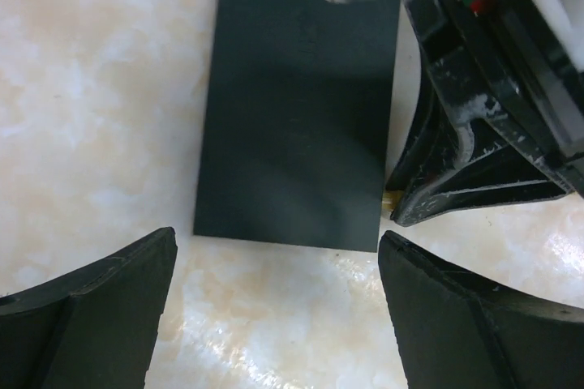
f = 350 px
Distance between end-effector fingertips and the dark slab at [292, 174]?
A: 0.4 inches
B: 1.3 inches
C: 0.7 inches
D: 2.3 inches
D

